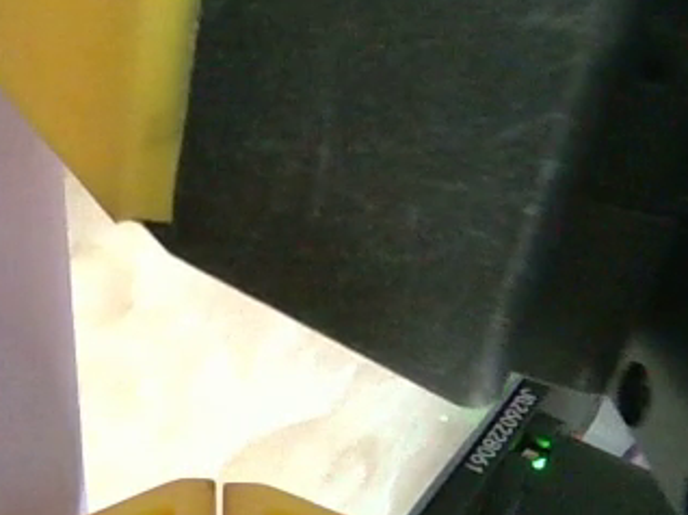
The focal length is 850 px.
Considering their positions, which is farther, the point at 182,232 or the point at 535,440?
the point at 535,440

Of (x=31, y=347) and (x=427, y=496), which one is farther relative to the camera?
(x=427, y=496)

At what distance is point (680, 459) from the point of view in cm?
8.3

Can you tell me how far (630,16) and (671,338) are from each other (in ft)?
0.11

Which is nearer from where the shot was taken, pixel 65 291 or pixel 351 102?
pixel 351 102

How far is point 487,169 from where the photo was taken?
68mm

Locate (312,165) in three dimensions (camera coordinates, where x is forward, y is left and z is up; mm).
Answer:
(68, 3, 7)

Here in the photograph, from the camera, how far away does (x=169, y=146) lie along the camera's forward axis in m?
0.07

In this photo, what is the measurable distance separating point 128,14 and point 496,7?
0.03 metres

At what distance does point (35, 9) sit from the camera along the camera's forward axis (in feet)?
0.23

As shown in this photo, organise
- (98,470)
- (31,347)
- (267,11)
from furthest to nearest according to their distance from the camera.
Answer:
(98,470)
(31,347)
(267,11)

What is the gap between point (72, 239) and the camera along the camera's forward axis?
11.3 centimetres

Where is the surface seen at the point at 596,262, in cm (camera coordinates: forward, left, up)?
(8.0, -2.2, 0.0)

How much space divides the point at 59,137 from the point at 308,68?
25mm

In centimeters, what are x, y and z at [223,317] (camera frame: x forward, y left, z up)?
(14.9, 2.1, -1.0)

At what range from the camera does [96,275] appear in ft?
0.39

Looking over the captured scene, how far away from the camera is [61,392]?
4.70 inches

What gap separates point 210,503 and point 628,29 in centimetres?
5.7

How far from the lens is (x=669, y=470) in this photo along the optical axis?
8.4 cm

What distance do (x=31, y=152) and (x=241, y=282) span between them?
4.4 centimetres

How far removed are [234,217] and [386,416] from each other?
0.16m

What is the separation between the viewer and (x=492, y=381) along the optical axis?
0.08m

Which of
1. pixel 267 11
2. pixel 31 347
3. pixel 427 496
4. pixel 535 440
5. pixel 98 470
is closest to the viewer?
pixel 267 11
